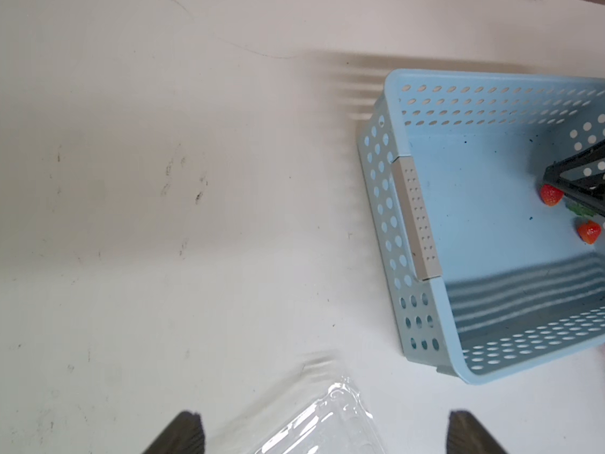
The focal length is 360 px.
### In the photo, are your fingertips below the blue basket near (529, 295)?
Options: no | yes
yes

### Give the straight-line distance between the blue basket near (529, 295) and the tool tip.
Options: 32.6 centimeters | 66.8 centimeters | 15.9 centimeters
32.6 centimeters

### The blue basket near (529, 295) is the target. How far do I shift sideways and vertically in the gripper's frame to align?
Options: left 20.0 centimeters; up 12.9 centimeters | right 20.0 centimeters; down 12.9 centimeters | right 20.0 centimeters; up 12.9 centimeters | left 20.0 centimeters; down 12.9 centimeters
right 20.0 centimeters; down 12.9 centimeters

